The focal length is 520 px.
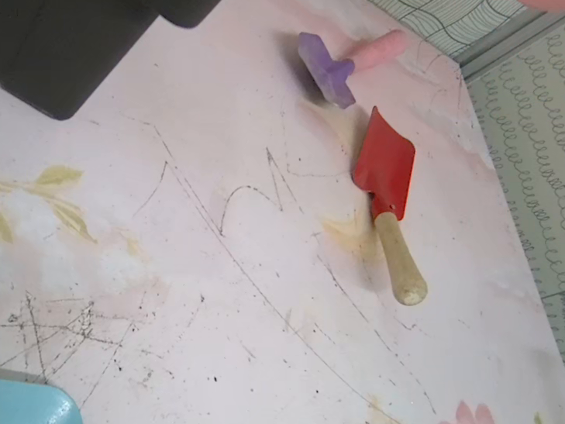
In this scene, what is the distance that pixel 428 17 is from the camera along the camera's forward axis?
2.670 ft

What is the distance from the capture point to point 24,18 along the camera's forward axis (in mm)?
220

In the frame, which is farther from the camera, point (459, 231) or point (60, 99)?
point (459, 231)

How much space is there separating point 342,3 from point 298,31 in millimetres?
127

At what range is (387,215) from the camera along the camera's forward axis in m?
0.486

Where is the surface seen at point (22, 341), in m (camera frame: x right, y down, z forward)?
(-0.117, 0.055, 0.212)

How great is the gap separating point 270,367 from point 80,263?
0.449 ft

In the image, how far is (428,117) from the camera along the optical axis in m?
0.683

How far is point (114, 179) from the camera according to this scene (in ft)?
0.953

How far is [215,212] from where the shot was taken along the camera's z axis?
0.344 meters

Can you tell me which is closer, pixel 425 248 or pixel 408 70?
pixel 425 248

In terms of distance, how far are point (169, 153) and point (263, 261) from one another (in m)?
0.093

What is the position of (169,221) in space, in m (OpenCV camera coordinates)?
(-0.069, 0.005, 0.309)

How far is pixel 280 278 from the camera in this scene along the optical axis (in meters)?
0.367

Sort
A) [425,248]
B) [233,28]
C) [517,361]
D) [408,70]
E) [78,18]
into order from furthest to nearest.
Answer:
[408,70], [517,361], [425,248], [233,28], [78,18]

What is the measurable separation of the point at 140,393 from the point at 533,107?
755 millimetres

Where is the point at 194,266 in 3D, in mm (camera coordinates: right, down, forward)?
(-54, 31, 311)

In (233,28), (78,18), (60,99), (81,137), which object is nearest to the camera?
(78,18)

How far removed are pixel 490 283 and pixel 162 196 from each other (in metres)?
0.423

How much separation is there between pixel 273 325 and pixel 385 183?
21.2cm

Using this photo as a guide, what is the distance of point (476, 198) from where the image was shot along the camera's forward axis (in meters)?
0.690

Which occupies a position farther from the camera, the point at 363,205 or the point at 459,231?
the point at 459,231

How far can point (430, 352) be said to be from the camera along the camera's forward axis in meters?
0.474
